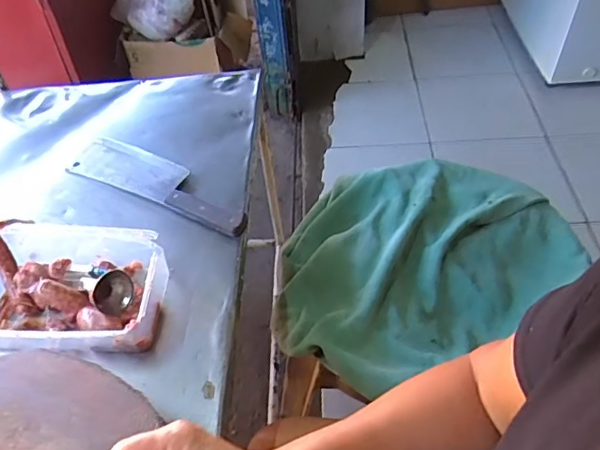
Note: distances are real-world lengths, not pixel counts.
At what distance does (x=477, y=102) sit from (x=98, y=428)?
65.85 inches

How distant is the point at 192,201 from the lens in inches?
29.50

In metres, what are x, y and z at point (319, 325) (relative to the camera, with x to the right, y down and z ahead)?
(0.028, 0.144, 0.741)

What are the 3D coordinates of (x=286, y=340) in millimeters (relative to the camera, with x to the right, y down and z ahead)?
(-20, 174, 781)

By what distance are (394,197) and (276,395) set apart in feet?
1.653

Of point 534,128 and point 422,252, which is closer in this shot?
point 422,252

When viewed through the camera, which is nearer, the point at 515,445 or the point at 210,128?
the point at 515,445

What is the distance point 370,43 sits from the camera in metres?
1.945

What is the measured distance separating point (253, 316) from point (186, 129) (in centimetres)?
60.6

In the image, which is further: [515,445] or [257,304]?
[257,304]

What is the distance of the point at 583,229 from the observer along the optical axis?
1.484 m

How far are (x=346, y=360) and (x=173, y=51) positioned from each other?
139.4cm

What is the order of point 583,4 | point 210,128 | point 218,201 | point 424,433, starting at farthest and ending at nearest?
point 583,4, point 210,128, point 218,201, point 424,433

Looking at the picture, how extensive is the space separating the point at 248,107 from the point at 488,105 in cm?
118.8

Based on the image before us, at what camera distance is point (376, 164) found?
1712 millimetres

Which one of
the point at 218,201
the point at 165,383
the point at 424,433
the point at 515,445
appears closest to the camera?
the point at 515,445

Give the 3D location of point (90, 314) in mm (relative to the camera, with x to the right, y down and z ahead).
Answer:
(-254, 109, 621)

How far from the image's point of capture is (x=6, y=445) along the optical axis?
474 millimetres

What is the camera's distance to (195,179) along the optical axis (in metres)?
0.799

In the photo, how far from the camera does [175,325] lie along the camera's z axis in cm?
65.1

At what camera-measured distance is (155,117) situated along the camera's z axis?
35.74 inches

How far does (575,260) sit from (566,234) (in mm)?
58

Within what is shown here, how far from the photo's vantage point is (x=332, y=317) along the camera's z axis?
2.495 feet
